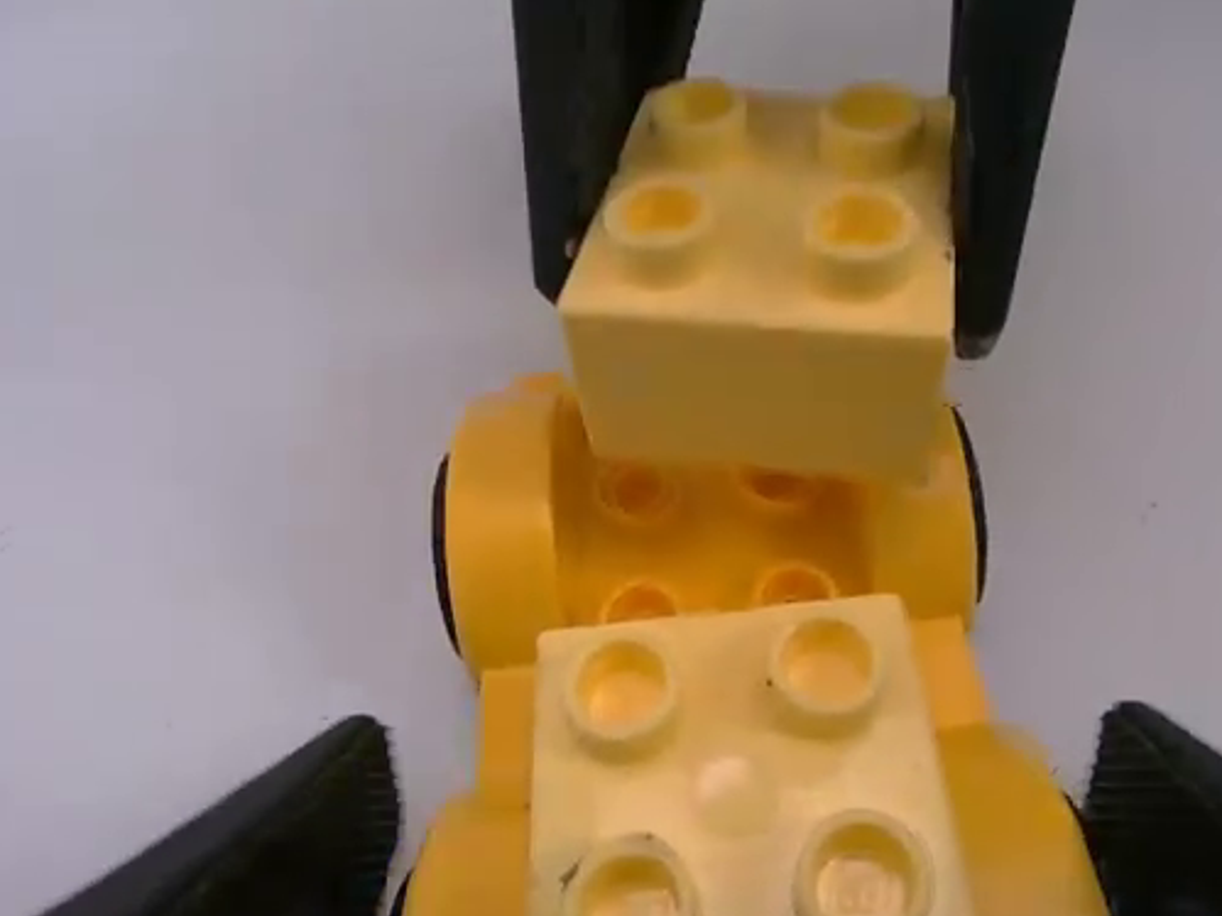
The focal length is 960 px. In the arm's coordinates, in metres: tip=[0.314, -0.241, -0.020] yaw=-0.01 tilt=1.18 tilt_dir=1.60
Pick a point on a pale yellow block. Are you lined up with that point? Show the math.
Pale yellow block: at (740, 792)
Spot straight below the gripper: (745, 762)
Gap right in the image ~ 0.002 m
Gap up in the image ~ -0.010 m
Image right, in the arm's axes = (cos(yaw), sin(yaw)) = (cos(-0.01), sin(-0.01)) = (1.000, -0.010)
Image up, in the arm's axes = (-sin(yaw), cos(yaw)) = (0.010, 1.000)
Move = gap right * image right + gap up * image up = 0.002 * (1.000, -0.010) + (-0.010) * (0.010, 1.000) = (0.002, -0.010) m
New position = tip + move = (0.314, -0.241) + (0.002, -0.010) = (0.316, -0.251) m
Distance to move = sqrt(0.002**2 + (-0.010)**2) = 0.010 m
Lined up (within 0.02 m)? 0.010 < 0.02, so yes
